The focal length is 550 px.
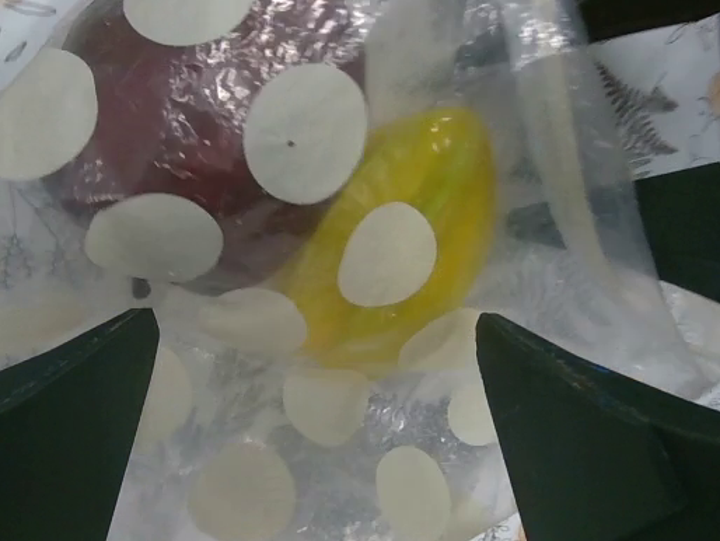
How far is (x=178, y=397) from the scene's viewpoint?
197 millimetres

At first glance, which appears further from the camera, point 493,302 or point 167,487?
point 493,302

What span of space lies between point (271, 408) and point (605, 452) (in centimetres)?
14.2

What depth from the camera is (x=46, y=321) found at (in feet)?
0.572

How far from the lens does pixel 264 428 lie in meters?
0.210

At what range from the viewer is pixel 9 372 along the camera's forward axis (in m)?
0.094

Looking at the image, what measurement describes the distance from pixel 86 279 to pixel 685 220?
19.3 cm

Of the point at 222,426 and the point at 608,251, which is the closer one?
the point at 608,251

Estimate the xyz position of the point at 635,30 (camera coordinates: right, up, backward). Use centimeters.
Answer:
(6.9, 6.0, -14.0)

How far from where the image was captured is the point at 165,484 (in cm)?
20.5

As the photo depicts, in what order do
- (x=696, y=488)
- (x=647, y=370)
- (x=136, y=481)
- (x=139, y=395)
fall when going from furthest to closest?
1. (x=647, y=370)
2. (x=136, y=481)
3. (x=139, y=395)
4. (x=696, y=488)

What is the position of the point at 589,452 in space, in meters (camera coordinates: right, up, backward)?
(0.037, -0.029, -0.092)

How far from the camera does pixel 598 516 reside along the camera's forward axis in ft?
0.293

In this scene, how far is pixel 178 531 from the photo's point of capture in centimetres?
21.2

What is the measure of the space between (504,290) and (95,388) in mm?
171

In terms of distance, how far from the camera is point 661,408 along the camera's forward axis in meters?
0.087

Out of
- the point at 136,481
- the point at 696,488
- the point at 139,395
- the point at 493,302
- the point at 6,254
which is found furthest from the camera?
the point at 493,302

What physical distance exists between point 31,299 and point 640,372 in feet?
0.845

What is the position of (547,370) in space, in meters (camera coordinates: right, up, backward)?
(0.035, -0.019, -0.108)

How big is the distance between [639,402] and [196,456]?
0.166m

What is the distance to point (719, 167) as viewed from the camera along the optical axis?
197mm
